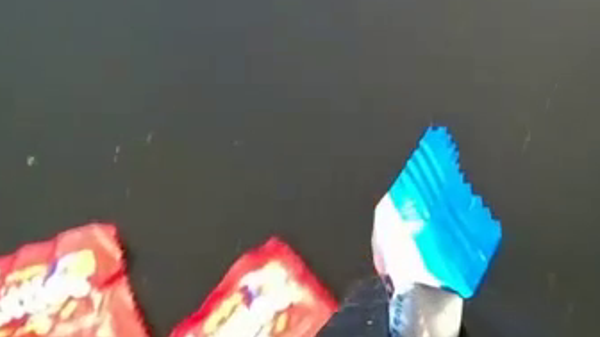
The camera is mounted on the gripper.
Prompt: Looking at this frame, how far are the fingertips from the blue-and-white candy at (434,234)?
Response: 29 mm

